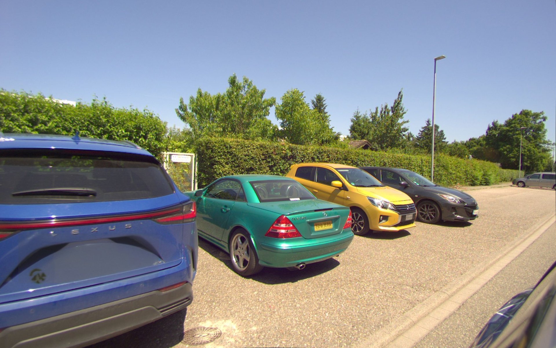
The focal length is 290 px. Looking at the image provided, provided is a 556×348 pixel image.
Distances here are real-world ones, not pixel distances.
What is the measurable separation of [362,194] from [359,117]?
45.1m

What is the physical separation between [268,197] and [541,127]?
261 feet

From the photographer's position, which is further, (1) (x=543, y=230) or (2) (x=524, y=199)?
(2) (x=524, y=199)

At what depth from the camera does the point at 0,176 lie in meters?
1.78

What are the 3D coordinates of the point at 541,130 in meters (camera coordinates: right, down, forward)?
(58.91, -8.62, 63.38)

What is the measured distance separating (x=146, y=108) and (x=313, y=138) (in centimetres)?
907

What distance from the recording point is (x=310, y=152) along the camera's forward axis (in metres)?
12.3

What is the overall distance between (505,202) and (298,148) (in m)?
10.7

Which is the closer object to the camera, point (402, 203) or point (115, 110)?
point (402, 203)

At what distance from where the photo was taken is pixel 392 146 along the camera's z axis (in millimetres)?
21278

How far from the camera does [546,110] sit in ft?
198

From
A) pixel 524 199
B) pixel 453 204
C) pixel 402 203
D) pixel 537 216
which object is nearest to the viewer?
pixel 402 203

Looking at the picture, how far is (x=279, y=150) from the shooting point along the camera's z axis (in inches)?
440

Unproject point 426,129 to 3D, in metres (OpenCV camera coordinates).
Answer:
(33.32, -8.77, 63.06)

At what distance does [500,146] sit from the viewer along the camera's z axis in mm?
63830

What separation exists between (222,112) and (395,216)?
27.7 ft

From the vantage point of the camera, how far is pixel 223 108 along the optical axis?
12346 mm

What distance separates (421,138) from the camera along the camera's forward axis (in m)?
62.8

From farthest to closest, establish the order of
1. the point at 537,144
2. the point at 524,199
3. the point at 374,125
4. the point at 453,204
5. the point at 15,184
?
the point at 537,144
the point at 374,125
the point at 524,199
the point at 453,204
the point at 15,184

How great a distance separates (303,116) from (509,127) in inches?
2716

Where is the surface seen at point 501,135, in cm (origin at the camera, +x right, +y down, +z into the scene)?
(4935, -730, 6229)

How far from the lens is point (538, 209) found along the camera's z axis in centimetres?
1186

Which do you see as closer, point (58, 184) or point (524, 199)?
point (58, 184)
